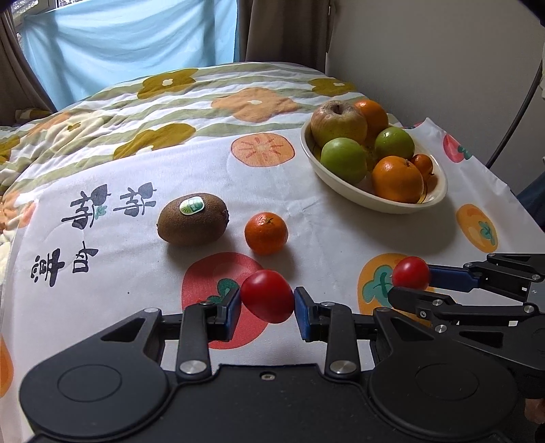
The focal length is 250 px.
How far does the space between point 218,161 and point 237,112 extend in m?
0.527

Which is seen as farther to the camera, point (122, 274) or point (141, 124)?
point (141, 124)

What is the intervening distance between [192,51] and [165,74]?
0.396 metres

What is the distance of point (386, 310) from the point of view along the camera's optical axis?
9.6cm

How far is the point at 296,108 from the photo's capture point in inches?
30.96

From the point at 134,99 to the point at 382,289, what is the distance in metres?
1.109

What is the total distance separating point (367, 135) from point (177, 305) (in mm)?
307

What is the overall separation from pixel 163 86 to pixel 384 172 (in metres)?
1.036

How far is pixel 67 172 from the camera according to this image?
57.2 centimetres

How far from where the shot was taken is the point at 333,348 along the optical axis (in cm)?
7.2

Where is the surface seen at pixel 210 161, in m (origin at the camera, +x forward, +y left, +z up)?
(0.301, 0.071, 0.093)

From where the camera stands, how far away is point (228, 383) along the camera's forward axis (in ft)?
0.185

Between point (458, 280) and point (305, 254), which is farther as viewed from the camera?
point (305, 254)

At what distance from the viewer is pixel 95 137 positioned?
2.229ft

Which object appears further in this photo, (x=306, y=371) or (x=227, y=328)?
(x=227, y=328)

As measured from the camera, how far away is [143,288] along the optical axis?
0.196m

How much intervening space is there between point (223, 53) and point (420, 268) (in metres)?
1.601

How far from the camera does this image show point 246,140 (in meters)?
0.333

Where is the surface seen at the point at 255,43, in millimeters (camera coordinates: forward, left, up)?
(1115, 68, 1072)

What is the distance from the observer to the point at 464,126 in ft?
2.085

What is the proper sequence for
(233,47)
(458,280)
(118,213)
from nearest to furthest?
(458,280) < (118,213) < (233,47)

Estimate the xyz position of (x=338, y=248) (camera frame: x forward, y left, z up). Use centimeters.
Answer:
(23.2, -6.6, -1.1)

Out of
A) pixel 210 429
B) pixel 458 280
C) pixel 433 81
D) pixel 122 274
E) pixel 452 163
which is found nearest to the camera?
pixel 210 429
